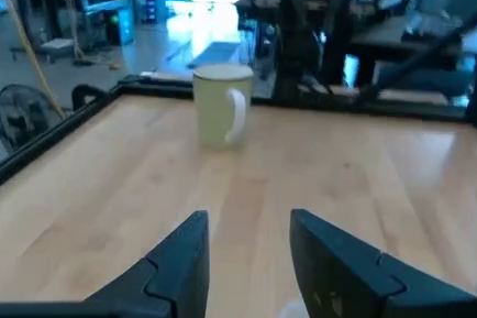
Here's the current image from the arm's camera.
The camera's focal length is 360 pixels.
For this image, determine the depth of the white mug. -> I'd estimate 518 mm.
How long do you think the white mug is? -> Best guess, 132 mm.
